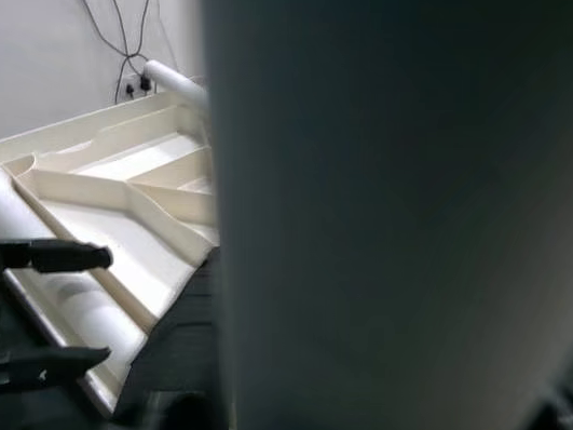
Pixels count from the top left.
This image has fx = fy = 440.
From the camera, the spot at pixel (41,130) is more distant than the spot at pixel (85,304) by 168 mm.
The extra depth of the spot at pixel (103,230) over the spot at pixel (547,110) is 321 mm.
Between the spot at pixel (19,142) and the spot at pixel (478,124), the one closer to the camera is the spot at pixel (478,124).
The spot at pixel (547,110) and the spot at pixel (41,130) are 498 mm apart.
